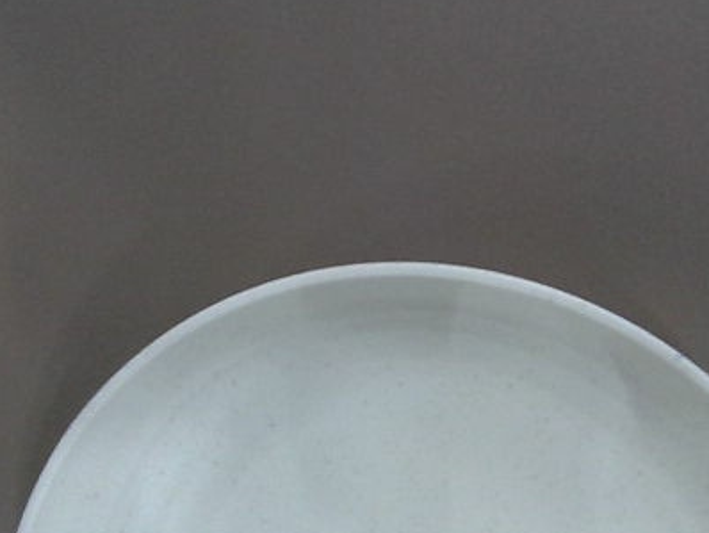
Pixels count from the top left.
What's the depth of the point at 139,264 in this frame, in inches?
8.6 in.
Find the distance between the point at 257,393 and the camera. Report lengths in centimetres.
20.9 cm.
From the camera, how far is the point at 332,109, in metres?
0.207 m.
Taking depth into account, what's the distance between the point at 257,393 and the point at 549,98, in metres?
0.103 m.
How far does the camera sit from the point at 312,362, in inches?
8.1 in.
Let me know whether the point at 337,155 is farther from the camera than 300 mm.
No.
